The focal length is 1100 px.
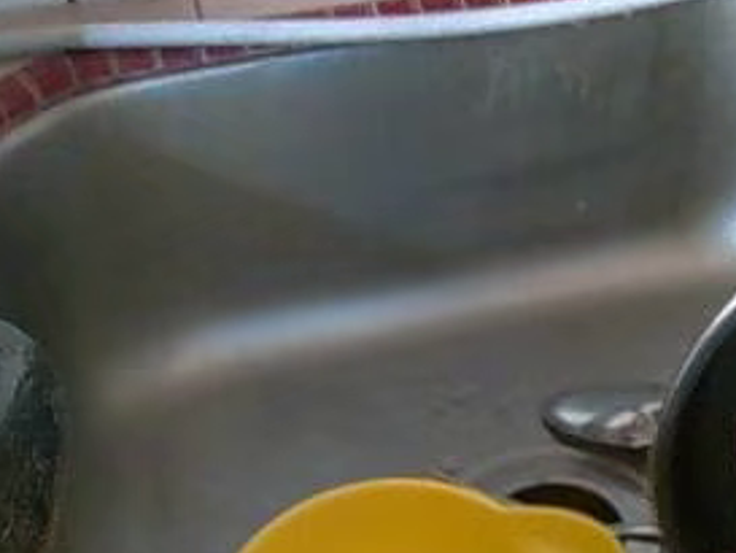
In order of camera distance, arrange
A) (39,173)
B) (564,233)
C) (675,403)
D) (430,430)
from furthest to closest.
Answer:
(564,233), (430,430), (39,173), (675,403)

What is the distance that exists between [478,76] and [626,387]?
15.4 cm

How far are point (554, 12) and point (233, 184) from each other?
0.511 ft

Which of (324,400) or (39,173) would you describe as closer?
(39,173)

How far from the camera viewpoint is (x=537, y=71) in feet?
1.598

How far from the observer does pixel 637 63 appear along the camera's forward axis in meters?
0.495

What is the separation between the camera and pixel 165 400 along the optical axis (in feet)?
1.558

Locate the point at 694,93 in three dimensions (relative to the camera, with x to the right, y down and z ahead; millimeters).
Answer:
(151, -84, 508)

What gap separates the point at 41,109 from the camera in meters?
0.429

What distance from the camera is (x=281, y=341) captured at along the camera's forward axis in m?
0.505

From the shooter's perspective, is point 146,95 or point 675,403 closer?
point 675,403

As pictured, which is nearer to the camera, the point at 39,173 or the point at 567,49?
the point at 39,173

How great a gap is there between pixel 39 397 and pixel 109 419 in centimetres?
37.3

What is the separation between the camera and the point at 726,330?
278 millimetres

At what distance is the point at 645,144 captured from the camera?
51.9 cm

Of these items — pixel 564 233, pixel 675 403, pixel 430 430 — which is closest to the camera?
pixel 675 403

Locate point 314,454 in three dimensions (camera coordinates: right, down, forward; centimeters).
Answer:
(-2.4, 7.7, 46.5)

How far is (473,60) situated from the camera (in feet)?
1.564

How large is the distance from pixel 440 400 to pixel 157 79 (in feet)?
0.612

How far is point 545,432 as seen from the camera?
471mm

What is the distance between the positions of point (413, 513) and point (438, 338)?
0.556 ft

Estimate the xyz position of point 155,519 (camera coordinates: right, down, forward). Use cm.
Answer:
(-8.6, 9.8, 42.9)

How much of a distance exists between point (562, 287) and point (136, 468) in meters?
0.224
